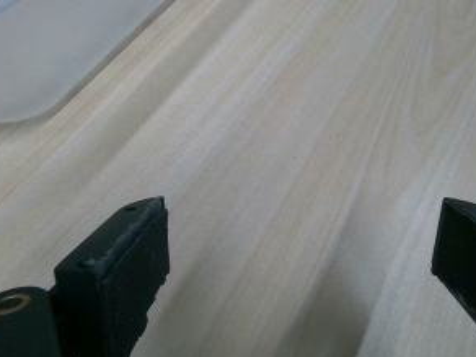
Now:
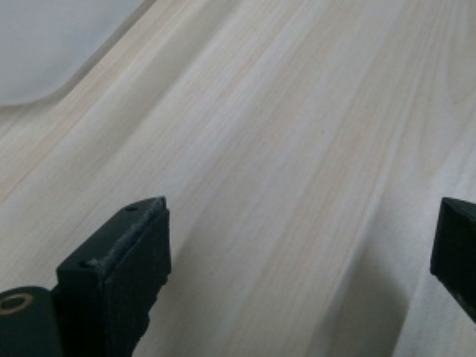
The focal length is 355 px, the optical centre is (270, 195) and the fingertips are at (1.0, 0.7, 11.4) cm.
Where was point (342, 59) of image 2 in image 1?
[317, 90]
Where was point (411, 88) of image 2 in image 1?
[379, 120]
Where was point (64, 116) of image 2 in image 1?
[52, 134]
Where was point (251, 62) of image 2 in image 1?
[232, 90]
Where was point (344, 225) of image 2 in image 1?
[312, 244]
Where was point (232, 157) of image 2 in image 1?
[210, 178]
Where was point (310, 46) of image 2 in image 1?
[288, 77]
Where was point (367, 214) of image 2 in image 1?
[333, 234]
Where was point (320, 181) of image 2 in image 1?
[291, 203]
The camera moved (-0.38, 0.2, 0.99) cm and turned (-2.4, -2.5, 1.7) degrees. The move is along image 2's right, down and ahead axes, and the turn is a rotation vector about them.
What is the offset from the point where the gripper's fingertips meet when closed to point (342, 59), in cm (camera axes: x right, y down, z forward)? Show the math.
Match in image 1: (317, 90)
Lens distortion: small, but there's too little parallax to triangulate reliably
Depth ≈ 15.0 cm
Right of the camera = (x - centre x) · depth / focal length = (342 - 270) · 15.0 / 355 = 3.0 cm
Down from the camera = (y - centre y) · depth / focal length = (59 - 195) · 15.0 / 355 = -5.7 cm
From the fingertips = (right, down, depth) - fingertips = (3.0, -5.7, 15.0) - (1.0, 0.7, 11.4) = (2.0, -6.4, 3.6) cm
Between the fingers? no
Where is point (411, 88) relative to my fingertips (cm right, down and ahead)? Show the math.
Match in image 1: (379, 120)
Lens distortion: small, but there's too little parallax to triangulate reliably
Depth ≈ 14.7 cm
Right of the camera = (x - centre x) · depth / focal length = (411 - 270) · 14.7 / 355 = 5.8 cm
Down from the camera = (y - centre y) · depth / focal length = (88 - 195) · 14.7 / 355 = -4.4 cm
From the fingertips = (right, down, depth) - fingertips = (5.8, -4.4, 14.7) - (1.0, 0.7, 11.4) = (4.8, -5.1, 3.3) cm
Between the fingers? no
